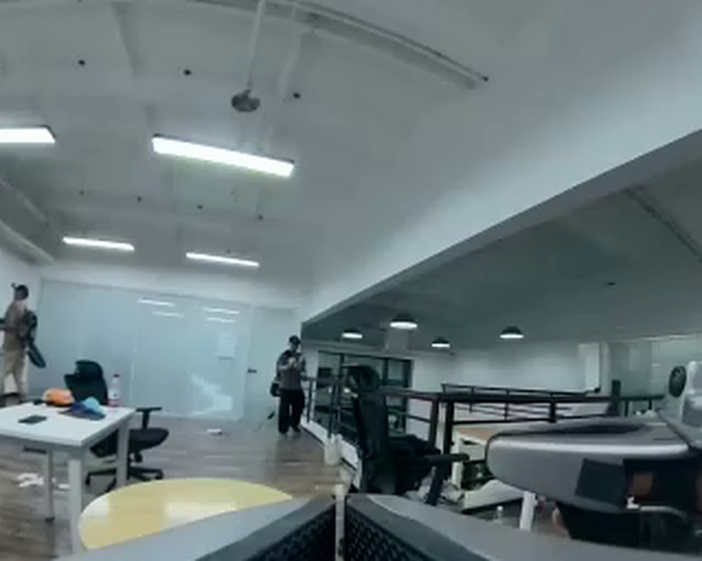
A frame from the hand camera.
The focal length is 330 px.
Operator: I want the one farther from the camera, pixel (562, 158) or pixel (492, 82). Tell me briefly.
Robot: Of pixel (562, 158) and pixel (492, 82), the one with the larger depth is pixel (492, 82).
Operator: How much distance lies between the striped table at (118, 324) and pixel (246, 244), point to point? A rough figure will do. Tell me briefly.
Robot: I don't see the striped table anywhere in the frame.
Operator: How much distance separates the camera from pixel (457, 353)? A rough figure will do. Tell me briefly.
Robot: Pixel (457, 353) sits 7.0 metres from the camera.
